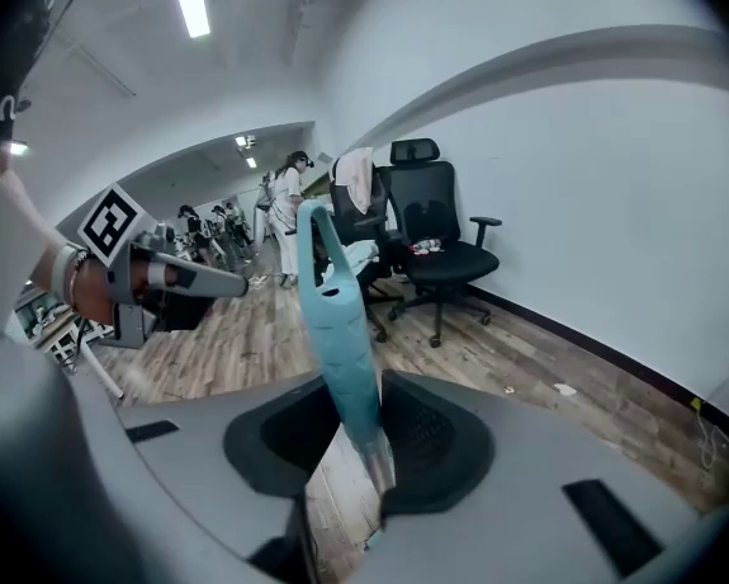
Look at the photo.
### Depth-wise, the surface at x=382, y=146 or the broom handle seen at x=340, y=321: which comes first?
broom handle seen at x=340, y=321

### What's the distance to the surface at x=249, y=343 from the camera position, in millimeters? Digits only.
1372

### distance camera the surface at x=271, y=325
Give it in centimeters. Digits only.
155.4

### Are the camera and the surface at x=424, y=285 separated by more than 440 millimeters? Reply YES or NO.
YES

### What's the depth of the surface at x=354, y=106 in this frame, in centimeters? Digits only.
152.5

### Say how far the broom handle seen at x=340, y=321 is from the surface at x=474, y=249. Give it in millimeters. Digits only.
1243

